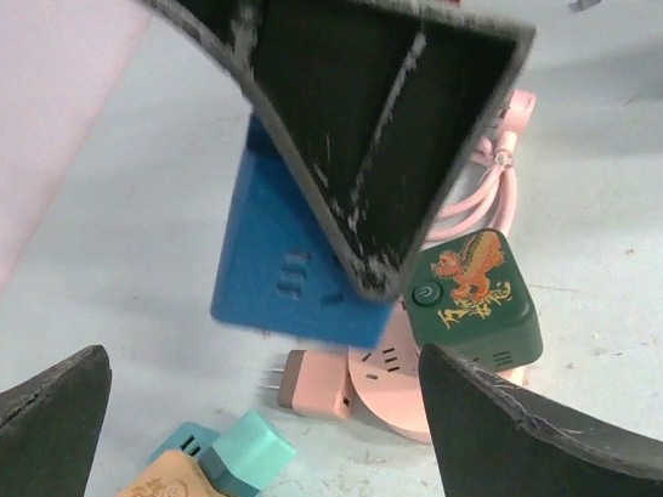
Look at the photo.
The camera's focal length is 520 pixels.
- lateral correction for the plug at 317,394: Right
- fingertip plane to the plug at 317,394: 8.1 cm
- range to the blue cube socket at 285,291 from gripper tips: 2.4 cm
